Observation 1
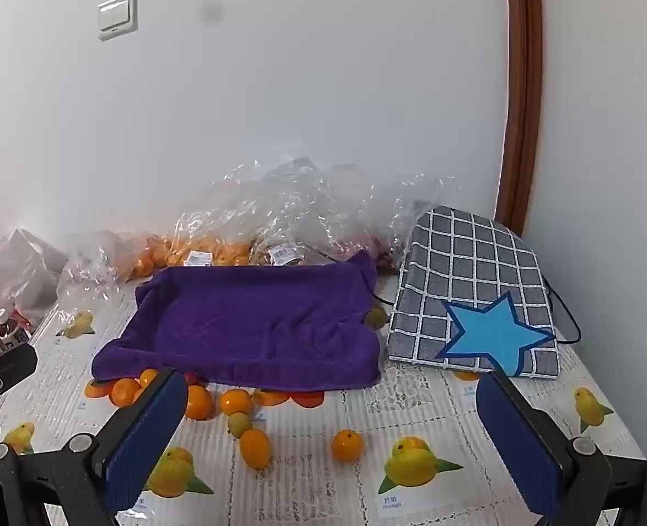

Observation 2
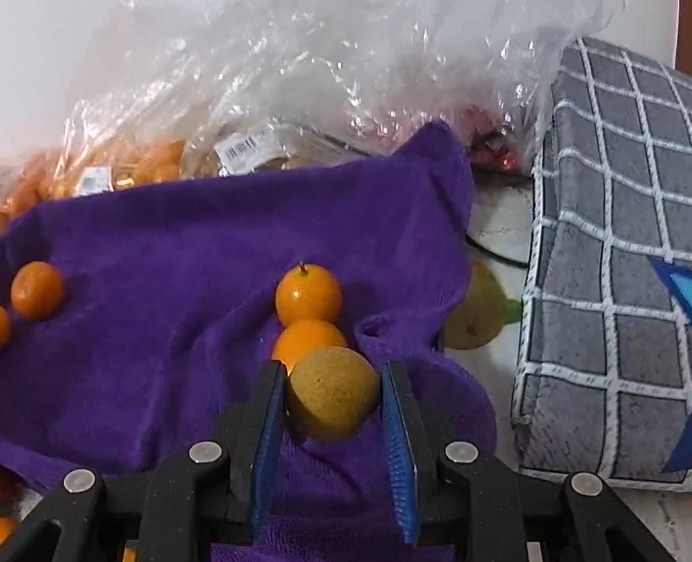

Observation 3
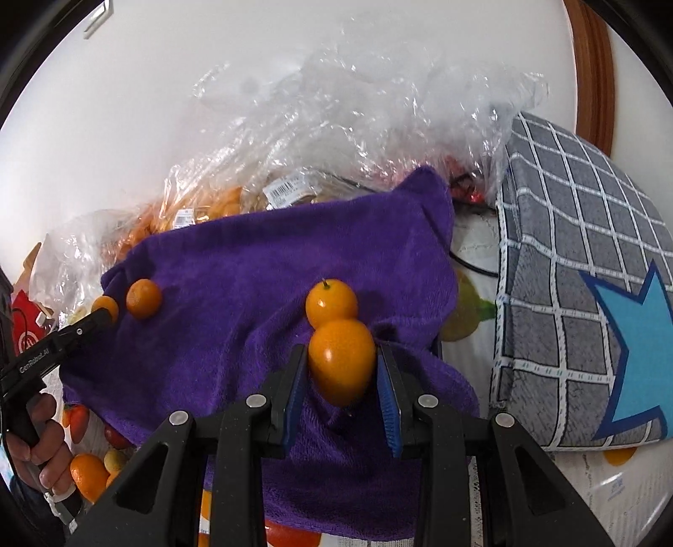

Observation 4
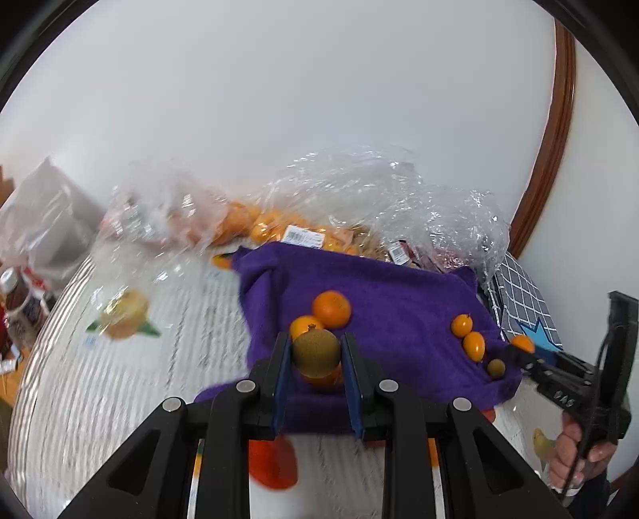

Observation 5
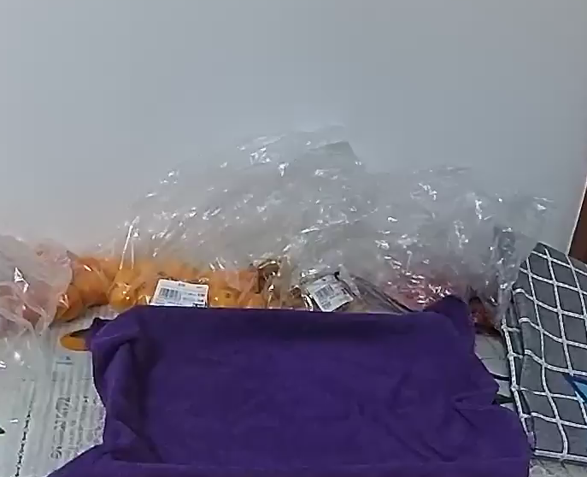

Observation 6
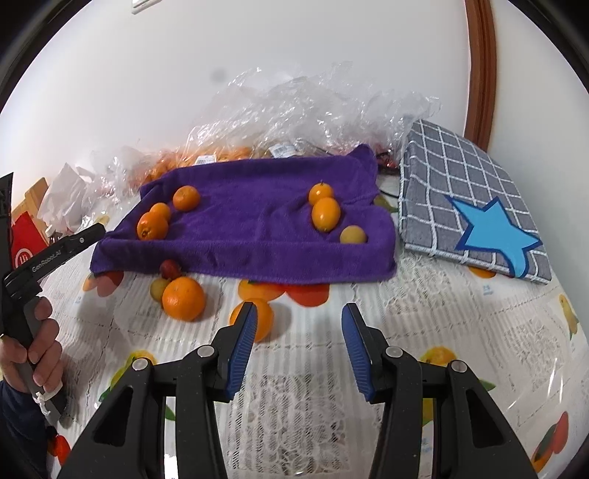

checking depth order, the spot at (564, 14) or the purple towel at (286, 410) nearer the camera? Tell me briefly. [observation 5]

The purple towel at (286, 410), by the look of it.

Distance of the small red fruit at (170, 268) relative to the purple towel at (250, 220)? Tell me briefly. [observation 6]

Roughly 11.5cm.

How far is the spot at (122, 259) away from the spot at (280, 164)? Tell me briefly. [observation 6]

Looks like 27.3cm.

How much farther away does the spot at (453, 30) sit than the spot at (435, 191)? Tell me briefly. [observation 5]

About 11.6cm.

